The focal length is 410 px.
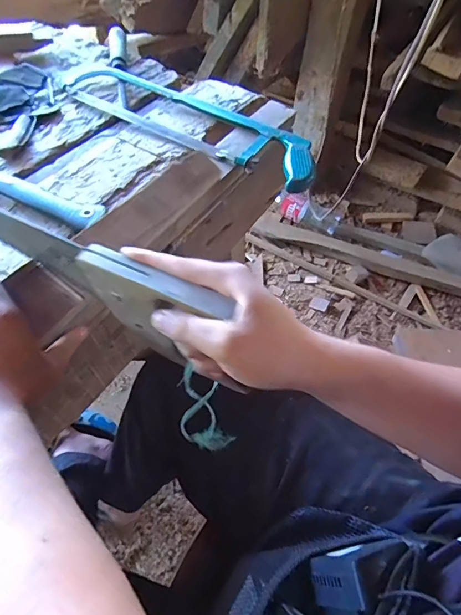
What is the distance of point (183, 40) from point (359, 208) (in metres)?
0.868

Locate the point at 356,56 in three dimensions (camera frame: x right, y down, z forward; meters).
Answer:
(0.438, -0.878, 1.425)

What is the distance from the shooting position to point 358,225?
1.523m

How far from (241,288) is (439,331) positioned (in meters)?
1.077

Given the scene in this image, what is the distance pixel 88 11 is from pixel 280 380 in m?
1.908

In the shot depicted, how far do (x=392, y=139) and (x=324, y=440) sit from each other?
4.721 ft

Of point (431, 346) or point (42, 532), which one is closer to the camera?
point (42, 532)

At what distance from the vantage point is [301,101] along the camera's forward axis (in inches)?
54.70

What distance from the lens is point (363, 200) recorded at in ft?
5.191

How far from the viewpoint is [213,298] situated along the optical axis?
28.4 centimetres

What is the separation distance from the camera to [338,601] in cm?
30.3

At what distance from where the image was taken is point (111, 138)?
59.1 centimetres

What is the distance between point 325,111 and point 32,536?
1.398m

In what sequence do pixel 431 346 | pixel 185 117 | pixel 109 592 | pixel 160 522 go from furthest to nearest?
pixel 431 346
pixel 160 522
pixel 185 117
pixel 109 592

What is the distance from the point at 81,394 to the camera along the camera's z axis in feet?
1.484

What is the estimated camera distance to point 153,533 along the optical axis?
0.906 meters

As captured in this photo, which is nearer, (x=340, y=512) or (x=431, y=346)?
(x=340, y=512)

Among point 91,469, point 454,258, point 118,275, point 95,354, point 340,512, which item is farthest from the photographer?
point 454,258

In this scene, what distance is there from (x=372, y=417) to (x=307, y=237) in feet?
3.767

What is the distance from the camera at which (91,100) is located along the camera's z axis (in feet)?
2.098

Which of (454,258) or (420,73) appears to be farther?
(454,258)

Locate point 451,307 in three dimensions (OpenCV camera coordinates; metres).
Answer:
(0.715, 0.001, 1.320)

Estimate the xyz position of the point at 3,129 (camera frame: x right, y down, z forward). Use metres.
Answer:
(-0.334, -0.261, 0.600)
